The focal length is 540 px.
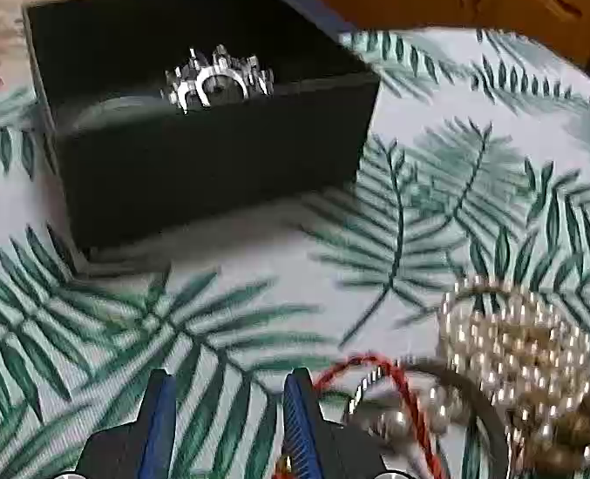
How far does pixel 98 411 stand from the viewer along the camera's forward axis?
15.2 cm

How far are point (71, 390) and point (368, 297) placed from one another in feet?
0.365

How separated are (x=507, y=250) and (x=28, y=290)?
0.201 metres

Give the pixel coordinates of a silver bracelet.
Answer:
[220,84]

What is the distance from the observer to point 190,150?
0.600 ft

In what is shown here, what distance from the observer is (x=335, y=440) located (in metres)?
0.093

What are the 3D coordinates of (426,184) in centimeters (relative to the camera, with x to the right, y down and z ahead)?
(6.4, -2.7, 25.4)

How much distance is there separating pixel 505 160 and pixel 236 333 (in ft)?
0.609

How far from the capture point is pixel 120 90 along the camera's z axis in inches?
10.67

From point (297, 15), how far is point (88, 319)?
6.73 inches

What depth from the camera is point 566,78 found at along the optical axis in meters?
0.384

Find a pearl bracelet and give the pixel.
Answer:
(515, 343)

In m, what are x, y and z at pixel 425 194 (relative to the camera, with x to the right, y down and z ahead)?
(0.062, -0.021, 0.248)

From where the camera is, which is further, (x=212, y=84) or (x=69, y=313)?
(x=212, y=84)

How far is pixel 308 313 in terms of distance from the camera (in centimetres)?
19.1

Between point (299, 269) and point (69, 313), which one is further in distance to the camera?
point (299, 269)

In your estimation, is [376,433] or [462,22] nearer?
[376,433]

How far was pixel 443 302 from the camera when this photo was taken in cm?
20.0

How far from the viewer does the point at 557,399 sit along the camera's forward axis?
167 mm

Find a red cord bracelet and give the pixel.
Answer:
(393,413)
